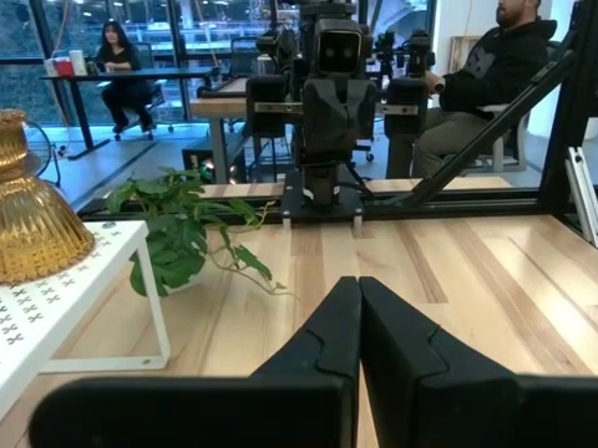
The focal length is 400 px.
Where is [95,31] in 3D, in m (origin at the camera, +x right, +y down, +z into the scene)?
(-2.013, -1.909, 4.115)

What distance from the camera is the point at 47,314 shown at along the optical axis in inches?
8.72

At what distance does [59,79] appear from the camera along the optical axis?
4016 millimetres

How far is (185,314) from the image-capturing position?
17.54 inches

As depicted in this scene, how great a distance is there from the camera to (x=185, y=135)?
472.4 cm

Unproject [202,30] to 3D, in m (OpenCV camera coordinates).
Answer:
(-0.961, -1.940, 4.107)

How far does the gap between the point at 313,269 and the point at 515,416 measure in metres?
0.48

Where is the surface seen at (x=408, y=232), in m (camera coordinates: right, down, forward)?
(0.165, 0.012, 0.601)

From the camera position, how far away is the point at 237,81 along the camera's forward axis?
2576 mm

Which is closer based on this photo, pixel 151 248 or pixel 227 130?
pixel 151 248

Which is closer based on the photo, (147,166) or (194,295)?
(194,295)

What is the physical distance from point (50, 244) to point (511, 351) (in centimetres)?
38.4

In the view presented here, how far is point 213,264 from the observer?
54.3 cm

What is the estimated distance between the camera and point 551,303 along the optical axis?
1.393ft

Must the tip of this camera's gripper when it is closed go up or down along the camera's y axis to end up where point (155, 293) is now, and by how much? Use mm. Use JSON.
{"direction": "down", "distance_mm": 39}

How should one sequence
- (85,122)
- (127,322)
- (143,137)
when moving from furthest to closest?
(143,137) → (85,122) → (127,322)

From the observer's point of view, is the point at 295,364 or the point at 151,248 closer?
the point at 295,364

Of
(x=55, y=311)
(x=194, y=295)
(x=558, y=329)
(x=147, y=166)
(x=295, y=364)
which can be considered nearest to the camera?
(x=295, y=364)

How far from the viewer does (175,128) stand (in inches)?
188.90

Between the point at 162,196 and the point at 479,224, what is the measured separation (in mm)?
458

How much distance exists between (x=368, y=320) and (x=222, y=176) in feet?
6.32

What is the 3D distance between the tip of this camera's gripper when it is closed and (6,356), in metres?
0.18

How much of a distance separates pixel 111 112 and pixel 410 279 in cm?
459.6

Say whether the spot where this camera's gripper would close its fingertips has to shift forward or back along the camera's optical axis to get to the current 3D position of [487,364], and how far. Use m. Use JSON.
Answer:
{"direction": "back", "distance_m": 0.049}

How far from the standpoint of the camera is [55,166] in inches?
148.67

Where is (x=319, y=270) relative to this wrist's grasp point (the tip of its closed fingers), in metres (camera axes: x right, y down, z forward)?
(0.010, 0.040, 0.408)

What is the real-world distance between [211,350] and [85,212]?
0.40m
